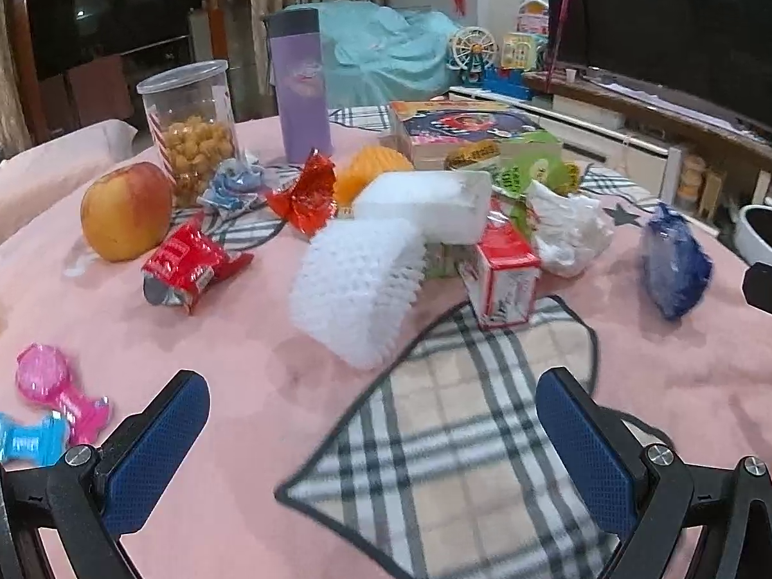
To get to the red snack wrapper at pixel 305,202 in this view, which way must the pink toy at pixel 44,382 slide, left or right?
Right
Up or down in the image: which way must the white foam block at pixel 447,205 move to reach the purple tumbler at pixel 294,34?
Up
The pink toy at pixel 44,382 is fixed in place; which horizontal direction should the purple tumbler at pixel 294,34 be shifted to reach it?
Left
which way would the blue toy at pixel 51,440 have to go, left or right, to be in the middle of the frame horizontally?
Right
